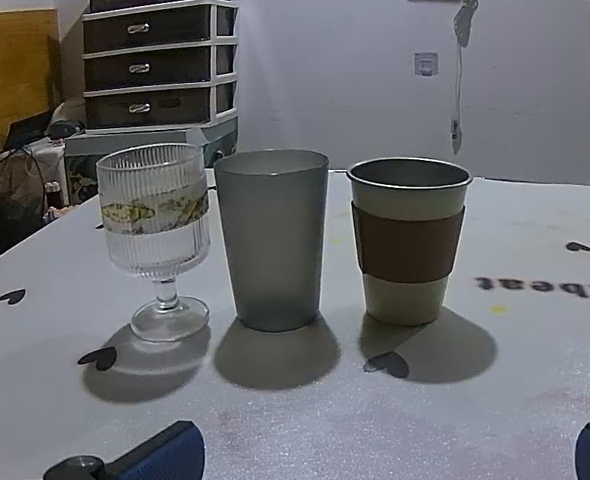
Point to the white table, then give the depth in cm. (542, 349), 34 cm
Find a brown sleeve. Give the pixel, then the depth in cm. (408, 247), 35 cm
State how much farther from the camera the grey tumbler at pixel (275, 240) is than the surface at (446, 430). No need to be exact. 9 cm.
